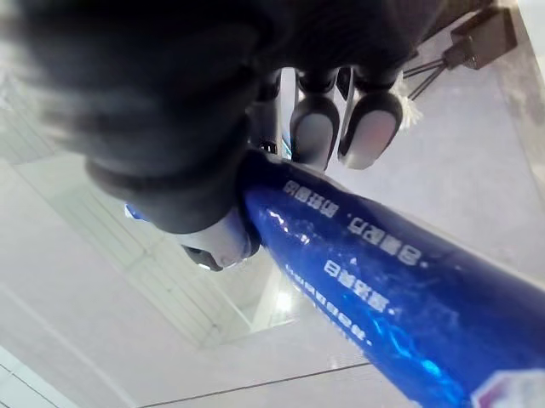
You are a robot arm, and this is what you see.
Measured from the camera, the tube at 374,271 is sixty-three millimetres away.
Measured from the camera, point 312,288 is seventy-two millimetres away.
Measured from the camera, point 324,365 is seven hundred thirty-nine millimetres away.
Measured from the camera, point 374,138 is one hundred six millimetres away.
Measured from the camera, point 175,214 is seventy-one millimetres away.
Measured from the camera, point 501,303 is forty-nine millimetres away.
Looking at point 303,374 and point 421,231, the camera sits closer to point 421,231.
